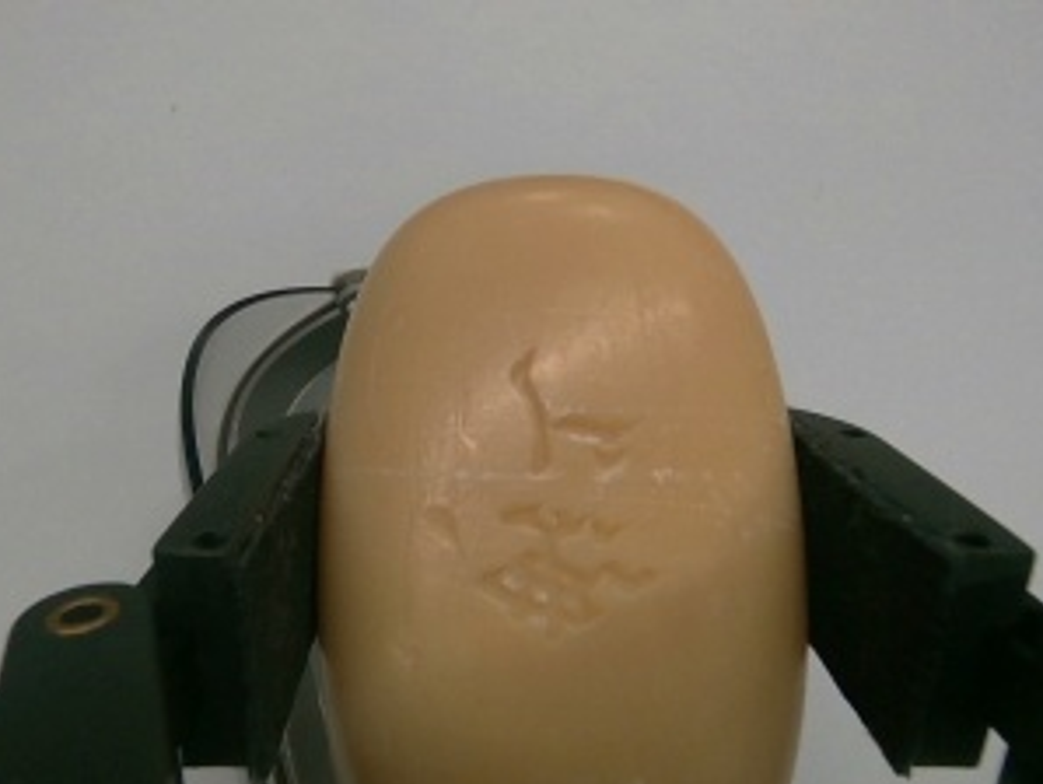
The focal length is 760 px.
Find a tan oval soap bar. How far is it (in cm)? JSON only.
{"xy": [565, 551], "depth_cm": 7.0}
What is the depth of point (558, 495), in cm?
7.2
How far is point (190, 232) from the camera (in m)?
0.228
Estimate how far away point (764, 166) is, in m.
0.245
